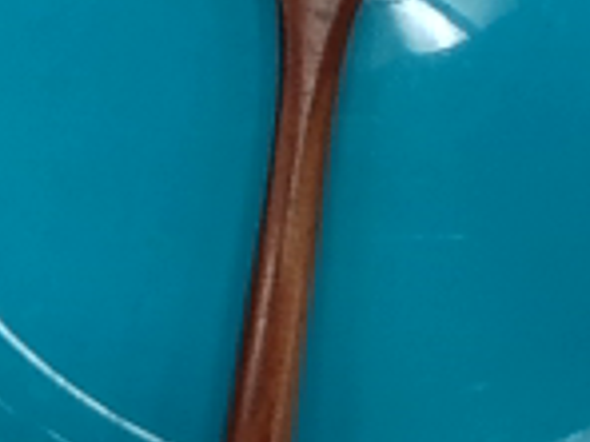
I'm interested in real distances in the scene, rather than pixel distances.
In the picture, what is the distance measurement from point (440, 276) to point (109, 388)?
5.1 cm

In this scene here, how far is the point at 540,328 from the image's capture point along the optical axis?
18.2 centimetres

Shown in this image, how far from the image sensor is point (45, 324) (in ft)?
0.570

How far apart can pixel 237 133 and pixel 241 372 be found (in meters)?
0.036

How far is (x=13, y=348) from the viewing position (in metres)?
0.172

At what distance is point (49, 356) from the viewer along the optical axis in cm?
17.3

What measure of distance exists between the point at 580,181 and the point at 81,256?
0.245ft

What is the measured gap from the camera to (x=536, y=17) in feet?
0.604

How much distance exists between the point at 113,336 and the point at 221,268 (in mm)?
18

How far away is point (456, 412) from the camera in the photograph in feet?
0.592

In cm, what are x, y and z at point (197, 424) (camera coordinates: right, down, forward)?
(-1.4, 2.9, 17.5)

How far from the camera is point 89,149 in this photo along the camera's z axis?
17.6 cm

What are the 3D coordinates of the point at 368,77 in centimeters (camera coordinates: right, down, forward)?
(1.1, -2.1, 18.1)

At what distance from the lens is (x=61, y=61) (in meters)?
0.176

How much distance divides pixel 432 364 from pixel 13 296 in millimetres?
62

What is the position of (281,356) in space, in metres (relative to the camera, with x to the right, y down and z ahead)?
(-0.002, 0.019, 0.167)

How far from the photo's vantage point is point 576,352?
182mm

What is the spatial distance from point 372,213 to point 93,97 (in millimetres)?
44
